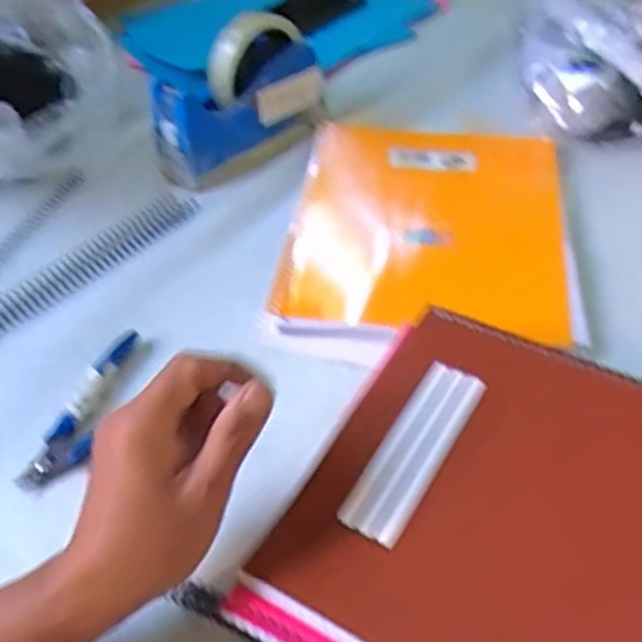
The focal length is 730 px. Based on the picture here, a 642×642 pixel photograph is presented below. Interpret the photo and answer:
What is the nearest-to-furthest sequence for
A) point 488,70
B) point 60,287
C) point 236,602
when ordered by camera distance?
point 236,602 → point 60,287 → point 488,70

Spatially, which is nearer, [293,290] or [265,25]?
[293,290]

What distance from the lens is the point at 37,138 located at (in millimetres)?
578

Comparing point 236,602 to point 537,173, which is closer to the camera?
point 236,602

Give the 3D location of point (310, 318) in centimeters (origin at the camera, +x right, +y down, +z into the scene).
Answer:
(-0.8, -0.2, 49.3)

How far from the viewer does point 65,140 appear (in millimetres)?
600

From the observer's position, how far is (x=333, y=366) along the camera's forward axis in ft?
1.588

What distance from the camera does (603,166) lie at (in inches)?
24.04

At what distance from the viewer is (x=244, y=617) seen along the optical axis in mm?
326

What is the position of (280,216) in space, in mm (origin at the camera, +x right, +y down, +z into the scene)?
(-33, -83, 581)

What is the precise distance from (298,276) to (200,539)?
0.222 m

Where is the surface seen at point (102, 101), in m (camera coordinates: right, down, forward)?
(-0.193, -0.194, 0.631)

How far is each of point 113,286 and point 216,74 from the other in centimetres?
19.9

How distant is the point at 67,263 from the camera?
0.555 m

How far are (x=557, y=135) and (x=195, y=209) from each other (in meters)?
0.309

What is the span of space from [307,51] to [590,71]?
0.239 metres

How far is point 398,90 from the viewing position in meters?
0.734

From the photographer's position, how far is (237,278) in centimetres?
52.6

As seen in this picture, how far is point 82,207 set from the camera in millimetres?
602

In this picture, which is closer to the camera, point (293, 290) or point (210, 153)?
point (293, 290)

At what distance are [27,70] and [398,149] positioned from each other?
1.178ft

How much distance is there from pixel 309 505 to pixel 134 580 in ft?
0.294

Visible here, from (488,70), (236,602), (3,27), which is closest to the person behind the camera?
(236,602)
